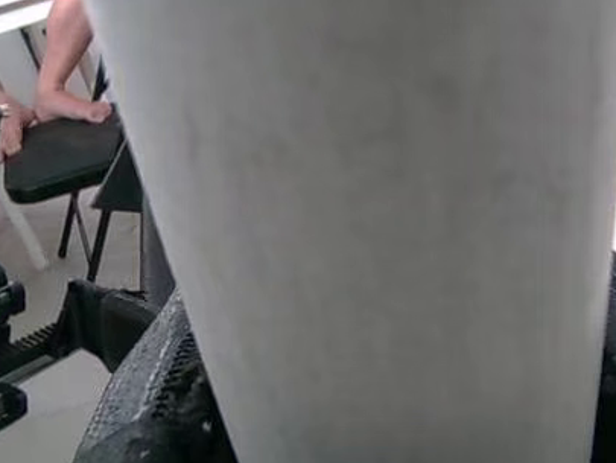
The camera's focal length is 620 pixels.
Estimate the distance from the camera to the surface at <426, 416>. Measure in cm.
Around 5.3 centimeters.
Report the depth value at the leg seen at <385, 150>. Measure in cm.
Around 4.6 centimeters.
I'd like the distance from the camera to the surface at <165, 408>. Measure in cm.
Around 6.3 centimeters.
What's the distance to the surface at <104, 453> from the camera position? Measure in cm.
Around 6.1 centimeters.
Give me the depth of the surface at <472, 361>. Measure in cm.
Around 5.2 centimeters.
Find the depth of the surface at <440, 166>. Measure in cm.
Around 4.7 centimeters.
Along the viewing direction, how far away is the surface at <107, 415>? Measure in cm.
Around 6.4 centimeters.
